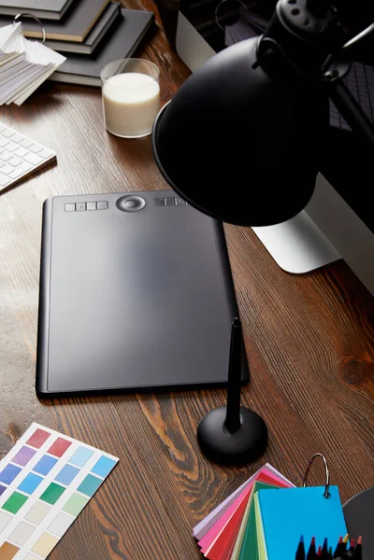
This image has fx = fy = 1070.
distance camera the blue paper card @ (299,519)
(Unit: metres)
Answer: 1.044 metres.
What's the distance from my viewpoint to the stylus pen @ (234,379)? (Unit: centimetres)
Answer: 111.2 centimetres.
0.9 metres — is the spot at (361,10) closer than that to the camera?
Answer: No.
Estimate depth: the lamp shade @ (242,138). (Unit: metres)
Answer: 0.867 metres.
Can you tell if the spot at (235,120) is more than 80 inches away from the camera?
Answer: No.
